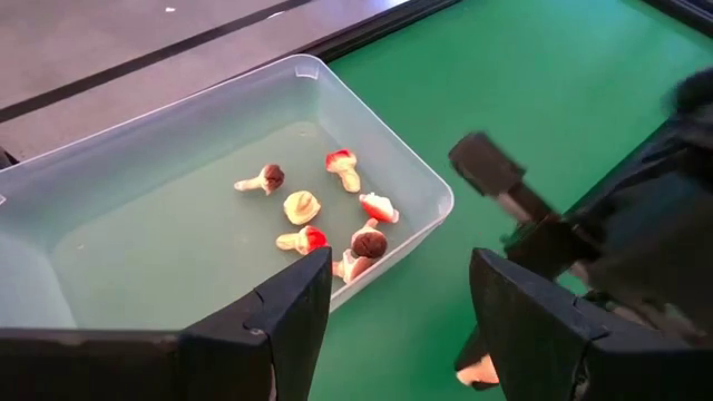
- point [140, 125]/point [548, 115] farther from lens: Point [548, 115].
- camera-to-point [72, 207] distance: 10.3 inches.
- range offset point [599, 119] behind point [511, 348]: 13.0 inches.
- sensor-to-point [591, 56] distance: 18.5 inches.
